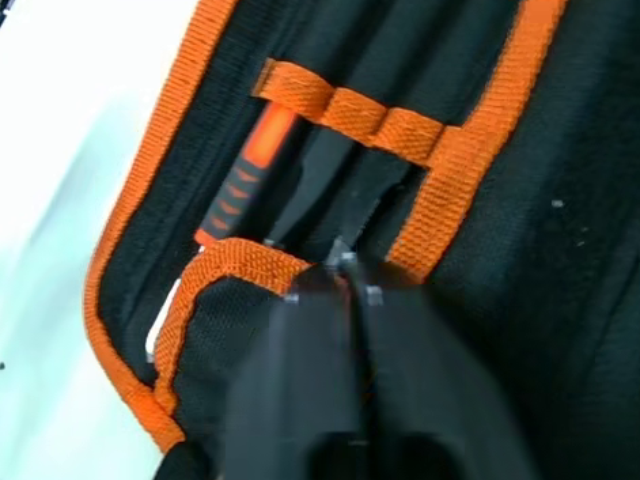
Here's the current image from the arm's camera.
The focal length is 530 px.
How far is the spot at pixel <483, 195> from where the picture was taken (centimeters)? 9.0 cm
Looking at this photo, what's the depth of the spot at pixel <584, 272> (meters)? 0.080 m
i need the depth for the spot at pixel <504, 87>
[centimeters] 9.3 cm
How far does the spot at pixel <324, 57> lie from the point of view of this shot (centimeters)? 11.5 cm
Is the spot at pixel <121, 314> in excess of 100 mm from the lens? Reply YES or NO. YES
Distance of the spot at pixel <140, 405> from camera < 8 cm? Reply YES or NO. NO
